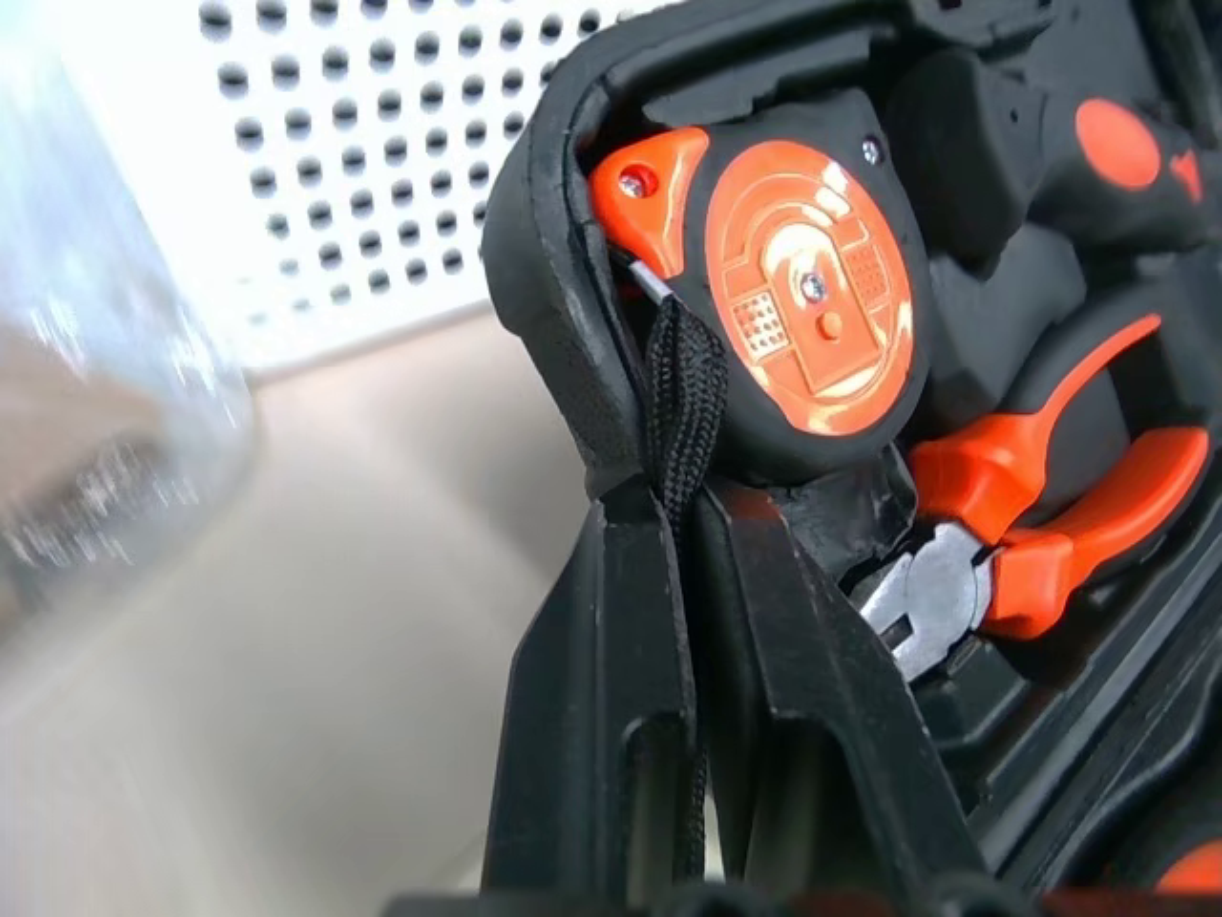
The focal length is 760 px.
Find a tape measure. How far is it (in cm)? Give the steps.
Position in the image: (774, 214)
Endpoints: (721, 125), (847, 464)
Apparent span = sqrt((847 - 721)^2 + (464 - 125)^2) = 362 px
Real span: about 5.0 cm
Distance from the camera = focal length * real span / apparent span = 760 * 5.0 / 362 = 10.5 cm
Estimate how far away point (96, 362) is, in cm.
21.5
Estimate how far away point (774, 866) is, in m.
0.07
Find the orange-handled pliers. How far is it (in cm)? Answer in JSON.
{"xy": [986, 574], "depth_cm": 14.1}
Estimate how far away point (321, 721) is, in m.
0.17
